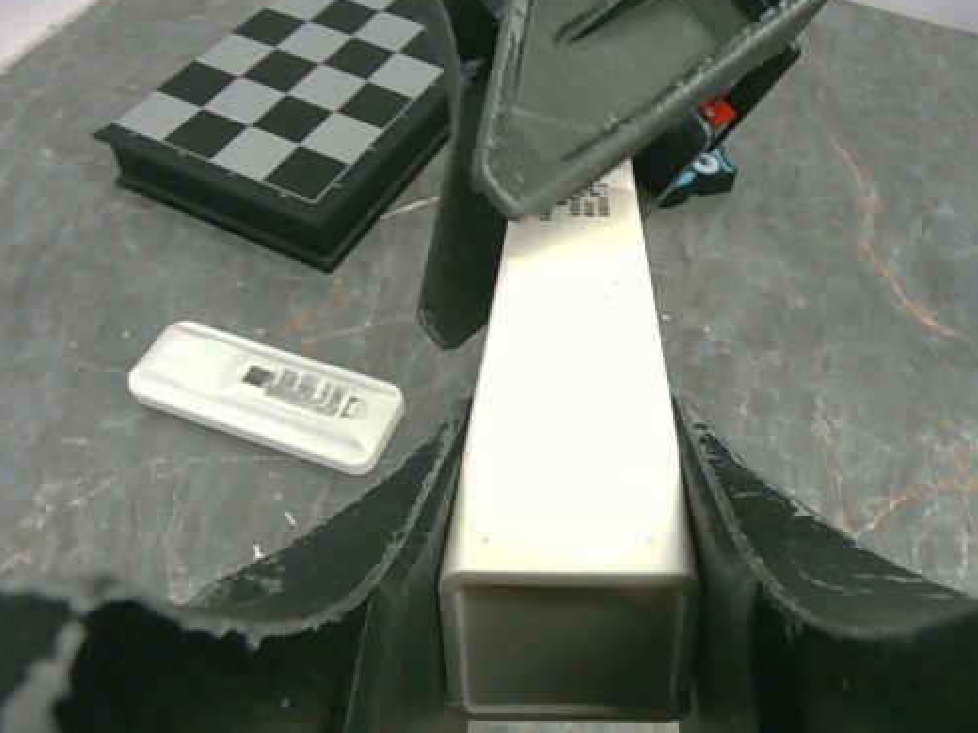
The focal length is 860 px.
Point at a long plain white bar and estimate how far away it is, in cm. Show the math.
Pixel: (574, 409)
Edges: (465, 443), (678, 443)
Size in the image = 678 - 465 = 213 px
Physical size ≈ 2.8 cm
Distance from the camera = focal length * physical size / size in the image = 860 * 2.8 / 213 = 11.3 cm
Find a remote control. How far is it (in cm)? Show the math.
Pixel: (265, 395)
Edges: (143, 354), (391, 436)
Size in the image = sqrt((391 - 143)^2 + (436 - 354)^2) = 261 px
Physical size ≈ 13.4 cm
Distance from the camera = focal length * physical size / size in the image = 860 * 13.4 / 261 = 44.2 cm
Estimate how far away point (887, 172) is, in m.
0.589
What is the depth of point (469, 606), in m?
0.098
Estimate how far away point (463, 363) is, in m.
0.461
